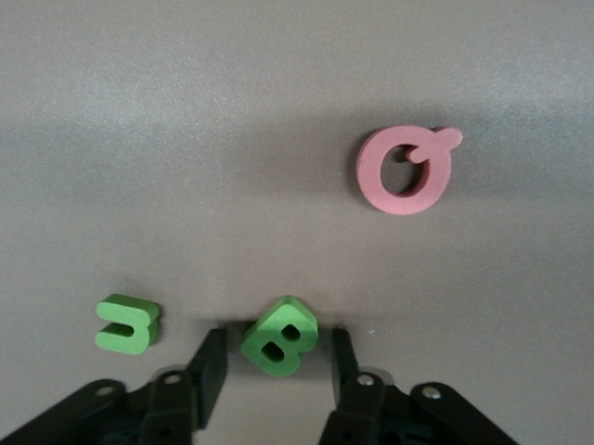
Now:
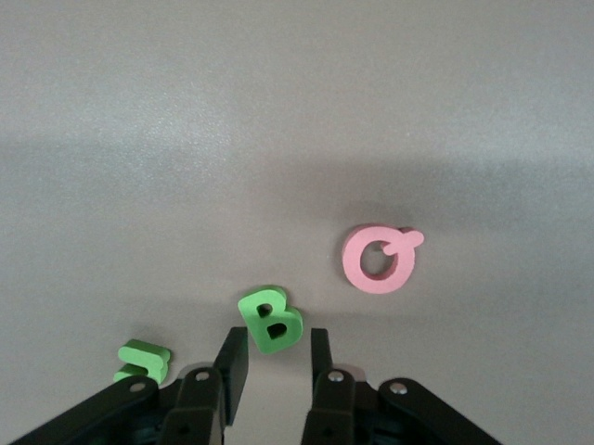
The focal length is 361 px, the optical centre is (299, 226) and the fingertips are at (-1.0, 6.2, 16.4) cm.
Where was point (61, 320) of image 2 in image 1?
[29, 277]
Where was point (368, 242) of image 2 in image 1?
[391, 147]
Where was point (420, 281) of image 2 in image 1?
[458, 196]
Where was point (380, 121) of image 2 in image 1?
out of view
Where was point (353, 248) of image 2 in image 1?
[371, 157]
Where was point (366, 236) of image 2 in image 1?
[387, 140]
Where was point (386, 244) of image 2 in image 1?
[413, 148]
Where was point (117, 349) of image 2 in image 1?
[95, 305]
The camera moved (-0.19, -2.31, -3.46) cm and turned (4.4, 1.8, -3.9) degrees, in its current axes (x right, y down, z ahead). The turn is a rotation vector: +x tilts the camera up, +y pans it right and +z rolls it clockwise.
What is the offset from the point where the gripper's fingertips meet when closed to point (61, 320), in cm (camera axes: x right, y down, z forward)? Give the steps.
Same point in image 1: (29, 277)
Lens distortion: small
With the camera's turn undone = (29, 277) rotated by (-4.4, -1.8, 3.9) degrees = (3, 288)
Parallax in x = 3 - 61 = -58 px
Pixels from centre = 3 - 299 = -296 px
Depth = (focal length * move right - pixels from centre * move ahead) / parallax = (361 * (-0.19) - (-296) * (-3.46)) / (-58) = (-68.59 - 1024.16) / (-58) = -1092.75 / (-58) = 18.8 cm
Right of the camera ~ -12.6 cm
Down from the camera ~ 5.0 cm
From the fingertips = (right, down, depth) - fingertips = (-12.6, 5.0, 18.8) - (-1.0, 6.2, 16.4) = (-11.6, -1.2, 2.4) cm
Between the fingers? no
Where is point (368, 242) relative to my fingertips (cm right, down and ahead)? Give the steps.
Same point in image 1: (391, 147)
Lens distortion: small
With the camera's turn undone = (391, 147) rotated by (-4.4, -1.8, 3.9) degrees = (382, 182)
Parallax in y = 182 - 242 = -60 px
Pixels from centre = 182 - 226 = -44 px
Depth = (focal length * move down - pixels from centre * move ahead) / parallax = (361 * (-2.31) - (-44) * (-3.46)) / (-60) = (-833.91 - 152.24) / (-60) = -986.15 / (-60) = 16.4 cm
Right of the camera = (x - centre x) * depth / focal length = (368 - 299) * 16.4 / 361 = 3.1 cm
Down from the camera = (y - centre y) * depth / focal length = (242 - 226) * 16.4 / 361 = 0.7 cm
From the fingertips = (right, down, depth) - fingertips = (3.1, 0.7, 16.4) - (-1.0, 6.2, 16.4) = (4.1, -5.5, 0.0) cm
Between the fingers? no
